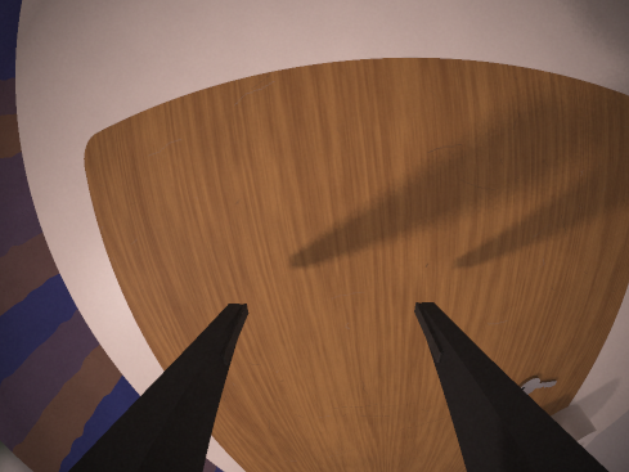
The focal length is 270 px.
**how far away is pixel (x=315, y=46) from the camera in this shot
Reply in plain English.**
That's 9.0 centimeters.

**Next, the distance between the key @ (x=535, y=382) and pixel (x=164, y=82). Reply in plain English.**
That's roughly 31.1 centimeters.

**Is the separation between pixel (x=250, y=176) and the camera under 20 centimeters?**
yes

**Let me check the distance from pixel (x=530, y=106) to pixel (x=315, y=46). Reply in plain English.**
Looks like 10.0 centimeters.

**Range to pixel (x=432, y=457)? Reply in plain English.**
Roughly 18.8 centimeters from the viewpoint.

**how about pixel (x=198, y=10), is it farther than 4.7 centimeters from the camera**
yes

